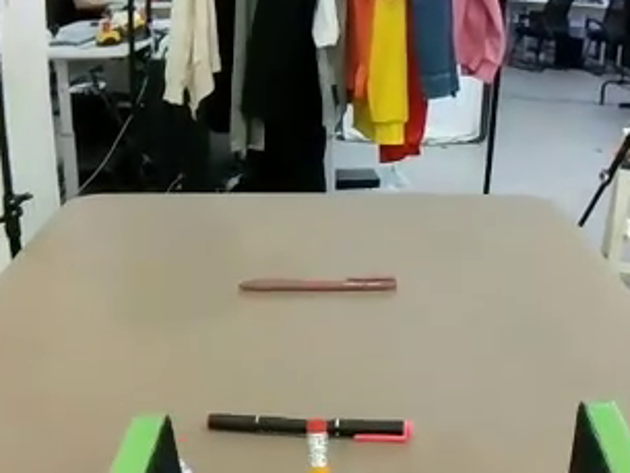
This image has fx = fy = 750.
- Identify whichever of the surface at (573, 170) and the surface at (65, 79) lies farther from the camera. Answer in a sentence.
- Ranking the surface at (573, 170) and the surface at (65, 79) by depth, the farther comes out as the surface at (573, 170).
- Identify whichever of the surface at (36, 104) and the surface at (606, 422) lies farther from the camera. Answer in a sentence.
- Ranking the surface at (36, 104) and the surface at (606, 422) by depth, the farther comes out as the surface at (36, 104).
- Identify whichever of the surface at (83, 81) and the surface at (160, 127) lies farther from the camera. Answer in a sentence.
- Ranking the surface at (83, 81) and the surface at (160, 127) by depth, the farther comes out as the surface at (83, 81).
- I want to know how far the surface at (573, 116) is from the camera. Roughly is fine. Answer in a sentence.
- The camera's distance to the surface at (573, 116) comes out to 17 feet.
